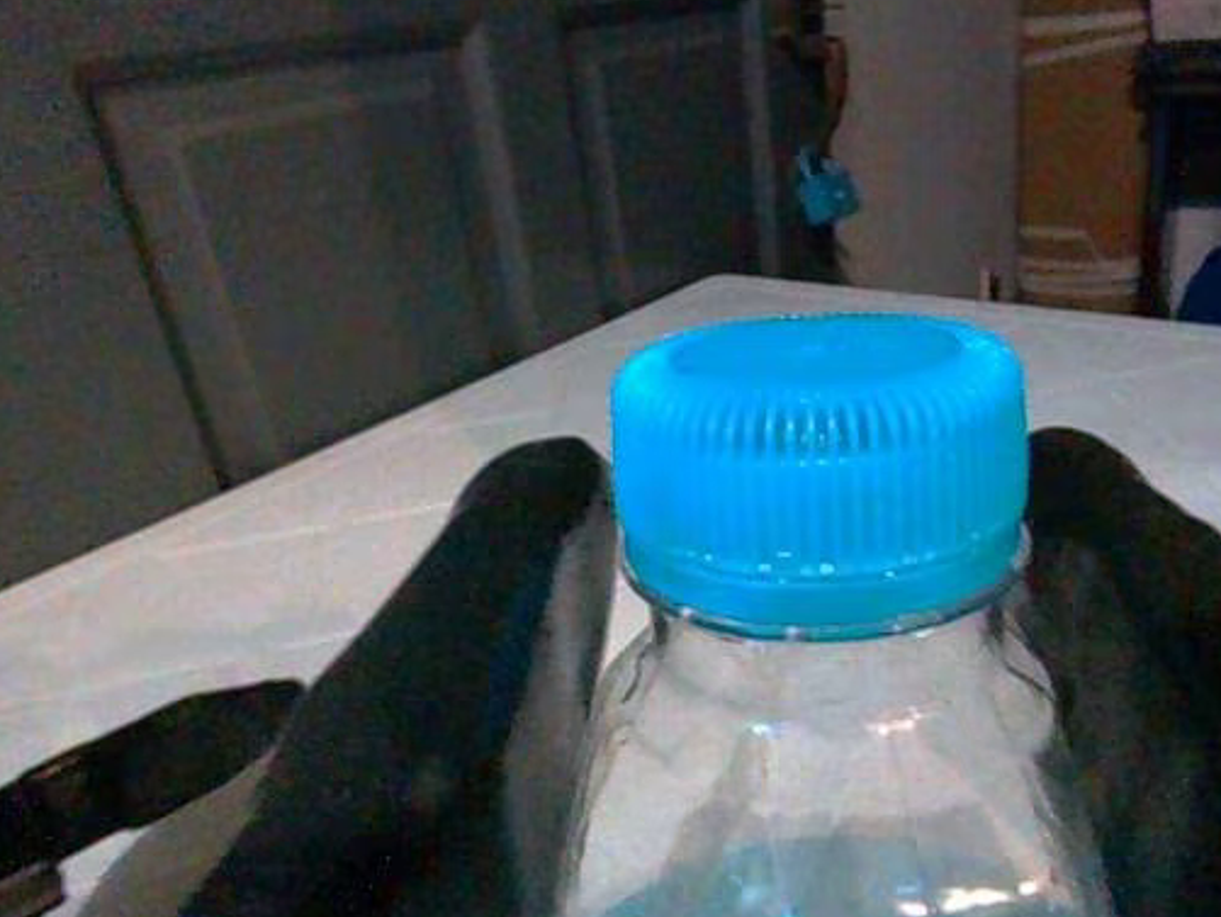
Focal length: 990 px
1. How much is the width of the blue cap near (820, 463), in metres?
0.033 metres
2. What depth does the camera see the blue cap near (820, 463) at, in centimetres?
6.7 centimetres
